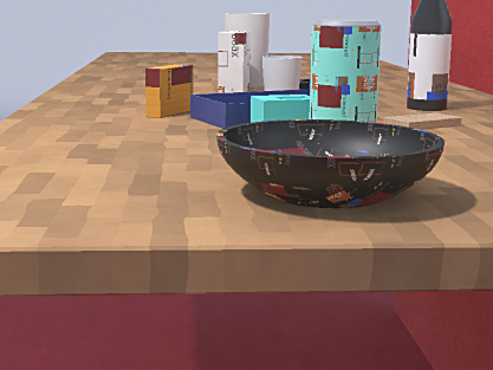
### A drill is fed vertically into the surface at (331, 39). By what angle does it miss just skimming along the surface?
0 deg

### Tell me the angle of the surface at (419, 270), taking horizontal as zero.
90 deg

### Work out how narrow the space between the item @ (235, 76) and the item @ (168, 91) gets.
0.18 meters

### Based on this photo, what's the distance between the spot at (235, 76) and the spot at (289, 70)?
0.08 meters

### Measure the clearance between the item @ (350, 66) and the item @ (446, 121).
0.09 meters

